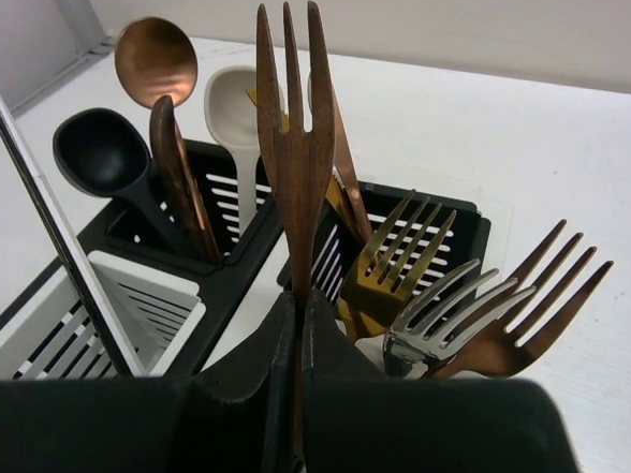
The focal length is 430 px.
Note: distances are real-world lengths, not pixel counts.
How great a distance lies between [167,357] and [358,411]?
0.160 m

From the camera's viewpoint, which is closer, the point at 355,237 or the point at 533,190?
the point at 355,237

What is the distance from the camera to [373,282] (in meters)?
0.151

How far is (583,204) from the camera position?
37.5 centimetres

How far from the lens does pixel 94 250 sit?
0.712 feet

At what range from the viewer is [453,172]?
0.417m

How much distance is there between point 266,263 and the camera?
203 mm

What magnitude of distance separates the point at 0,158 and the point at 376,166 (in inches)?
17.69

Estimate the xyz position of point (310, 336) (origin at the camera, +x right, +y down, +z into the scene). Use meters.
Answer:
(-0.001, 0.023, 0.099)

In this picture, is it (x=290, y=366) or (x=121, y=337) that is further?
(x=121, y=337)

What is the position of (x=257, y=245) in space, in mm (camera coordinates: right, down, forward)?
(-29, 4, 210)

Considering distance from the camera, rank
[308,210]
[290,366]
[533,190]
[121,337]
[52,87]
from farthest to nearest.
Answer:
[52,87], [533,190], [121,337], [308,210], [290,366]

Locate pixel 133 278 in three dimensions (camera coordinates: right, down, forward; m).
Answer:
(-0.088, 0.020, 0.206)

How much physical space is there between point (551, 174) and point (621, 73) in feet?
0.594

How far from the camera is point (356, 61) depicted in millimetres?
574

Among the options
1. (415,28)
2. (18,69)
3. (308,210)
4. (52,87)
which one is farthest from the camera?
(18,69)

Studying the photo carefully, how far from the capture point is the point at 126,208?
0.237 metres

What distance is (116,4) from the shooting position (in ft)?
2.281

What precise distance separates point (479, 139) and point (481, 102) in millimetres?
71

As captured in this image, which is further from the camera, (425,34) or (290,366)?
(425,34)

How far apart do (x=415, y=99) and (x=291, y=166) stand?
0.421 metres

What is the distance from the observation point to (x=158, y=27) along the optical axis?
243 millimetres
